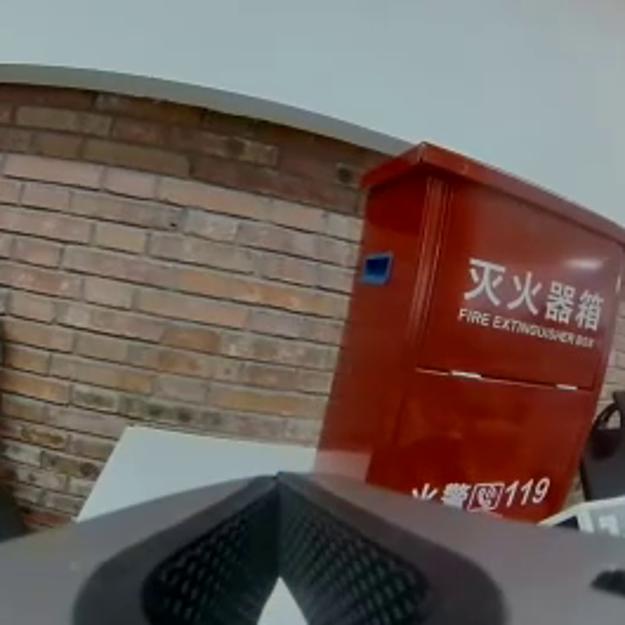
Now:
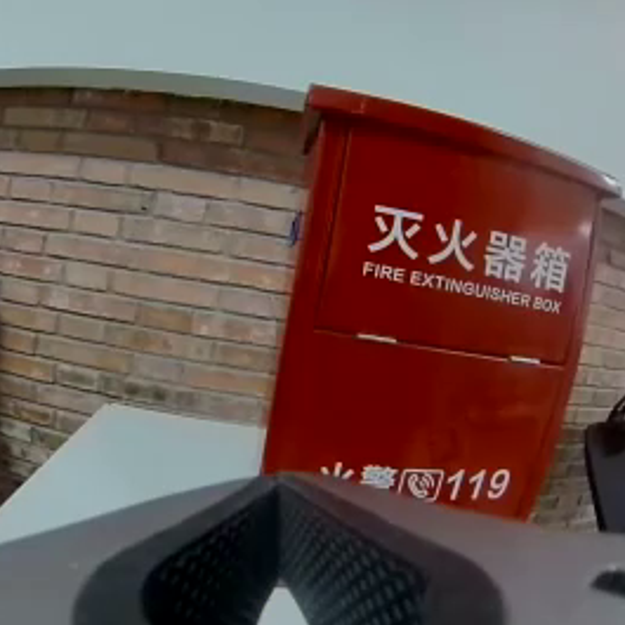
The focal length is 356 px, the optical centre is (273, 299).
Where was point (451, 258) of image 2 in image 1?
[523, 304]
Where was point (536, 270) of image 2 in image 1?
[580, 313]
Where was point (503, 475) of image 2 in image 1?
[544, 483]
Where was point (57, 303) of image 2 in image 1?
[75, 320]
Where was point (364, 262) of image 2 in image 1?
[460, 309]
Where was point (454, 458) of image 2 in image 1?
[512, 473]
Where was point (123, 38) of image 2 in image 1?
[168, 47]
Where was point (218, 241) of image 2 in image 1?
[249, 262]
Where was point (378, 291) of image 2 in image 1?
[470, 333]
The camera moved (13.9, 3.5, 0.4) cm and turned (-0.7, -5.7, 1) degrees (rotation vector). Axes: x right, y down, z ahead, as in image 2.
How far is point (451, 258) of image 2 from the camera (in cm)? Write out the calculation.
Match in image 1: (523, 304)
Lens distortion: too large to triangulate
Depth ≈ 31.2 cm
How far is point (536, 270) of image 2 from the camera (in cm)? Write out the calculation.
Match in image 1: (580, 313)
Lens distortion: too large to triangulate
Depth ≈ 31.2 cm
